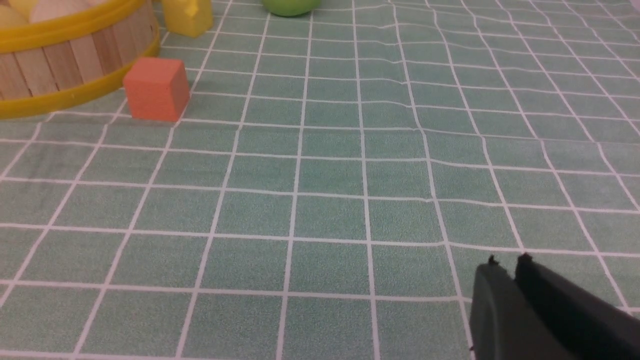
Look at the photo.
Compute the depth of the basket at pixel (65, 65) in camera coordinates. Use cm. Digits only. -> 34.4
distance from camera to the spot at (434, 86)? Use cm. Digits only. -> 42.0
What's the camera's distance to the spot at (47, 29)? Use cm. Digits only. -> 32.4
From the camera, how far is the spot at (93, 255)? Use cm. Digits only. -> 25.9
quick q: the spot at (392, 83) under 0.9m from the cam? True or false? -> True.
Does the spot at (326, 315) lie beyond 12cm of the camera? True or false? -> True.
